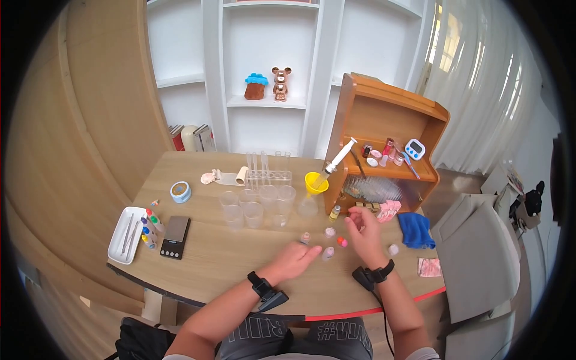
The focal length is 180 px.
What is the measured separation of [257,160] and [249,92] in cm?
98.1

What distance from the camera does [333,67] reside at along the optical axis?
104.8 centimetres

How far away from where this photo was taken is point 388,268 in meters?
0.333

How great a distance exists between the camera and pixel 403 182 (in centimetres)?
57.5

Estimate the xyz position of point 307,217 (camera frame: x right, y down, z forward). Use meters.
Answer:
(0.068, 0.117, 0.549)

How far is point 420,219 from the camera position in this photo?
52.3cm

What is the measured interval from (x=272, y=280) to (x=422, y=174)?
1.702 ft

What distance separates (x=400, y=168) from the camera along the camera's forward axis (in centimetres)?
45.8

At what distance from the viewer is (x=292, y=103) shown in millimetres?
1315

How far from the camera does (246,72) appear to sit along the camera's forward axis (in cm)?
125.5

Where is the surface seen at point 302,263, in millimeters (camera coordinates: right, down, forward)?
(35, 177, 357)

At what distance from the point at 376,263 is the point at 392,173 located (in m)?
0.238

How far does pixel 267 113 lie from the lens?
1.366 meters

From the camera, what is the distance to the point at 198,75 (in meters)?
1.068

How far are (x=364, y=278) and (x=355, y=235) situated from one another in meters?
0.120

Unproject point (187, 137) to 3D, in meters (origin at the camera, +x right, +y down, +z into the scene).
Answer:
(-0.895, -0.376, 1.478)
